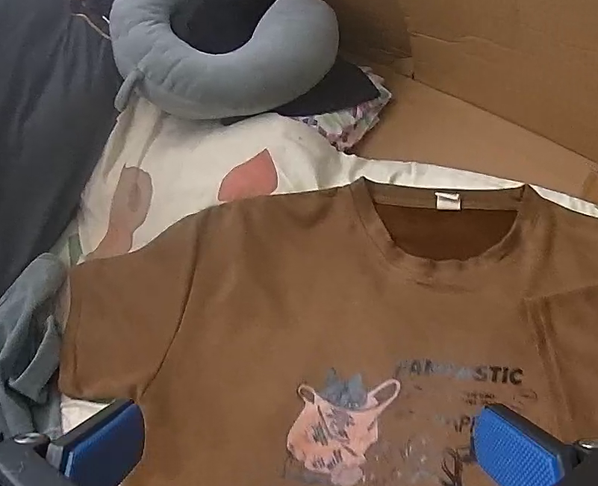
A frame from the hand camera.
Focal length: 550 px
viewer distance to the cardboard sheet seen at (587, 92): 0.54 m
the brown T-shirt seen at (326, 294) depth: 0.57 m
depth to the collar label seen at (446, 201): 0.59 m
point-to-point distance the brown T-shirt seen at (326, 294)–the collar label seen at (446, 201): 0.16 m
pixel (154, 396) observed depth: 0.56 m
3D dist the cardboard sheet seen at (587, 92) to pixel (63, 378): 0.67 m
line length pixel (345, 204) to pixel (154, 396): 0.29 m
